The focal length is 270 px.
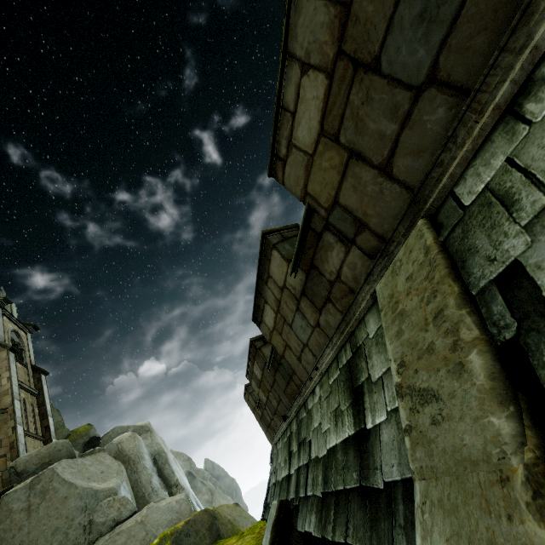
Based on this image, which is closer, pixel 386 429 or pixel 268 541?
pixel 386 429

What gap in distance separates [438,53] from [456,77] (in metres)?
0.19

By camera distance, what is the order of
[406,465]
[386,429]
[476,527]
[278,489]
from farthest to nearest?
[278,489]
[386,429]
[406,465]
[476,527]

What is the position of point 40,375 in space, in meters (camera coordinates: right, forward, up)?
(-18.14, 21.30, -8.09)

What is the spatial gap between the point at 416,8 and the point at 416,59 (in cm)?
25

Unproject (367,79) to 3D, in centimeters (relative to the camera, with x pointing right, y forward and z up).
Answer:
(70, 202, 143)

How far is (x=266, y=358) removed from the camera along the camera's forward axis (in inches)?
268

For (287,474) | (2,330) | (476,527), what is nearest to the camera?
(476,527)

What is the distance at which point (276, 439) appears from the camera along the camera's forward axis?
7715 mm

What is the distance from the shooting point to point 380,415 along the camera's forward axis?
83.6 inches

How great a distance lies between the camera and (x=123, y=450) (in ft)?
57.8

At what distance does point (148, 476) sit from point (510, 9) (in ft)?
76.8

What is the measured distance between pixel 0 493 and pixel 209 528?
1141 cm

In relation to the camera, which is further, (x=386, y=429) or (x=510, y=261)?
(x=386, y=429)

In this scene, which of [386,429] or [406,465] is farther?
[386,429]

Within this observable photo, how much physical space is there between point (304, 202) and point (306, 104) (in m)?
0.98

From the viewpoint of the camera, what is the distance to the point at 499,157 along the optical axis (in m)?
1.28

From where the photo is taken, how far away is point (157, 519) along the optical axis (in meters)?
12.1

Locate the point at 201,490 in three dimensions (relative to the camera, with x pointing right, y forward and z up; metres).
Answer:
(-14.84, 56.88, -45.59)

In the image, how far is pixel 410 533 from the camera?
1.50 meters

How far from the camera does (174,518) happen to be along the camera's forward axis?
12.3 meters

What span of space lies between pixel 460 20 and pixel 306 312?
3273 millimetres

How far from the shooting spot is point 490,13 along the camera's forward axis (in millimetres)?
1376
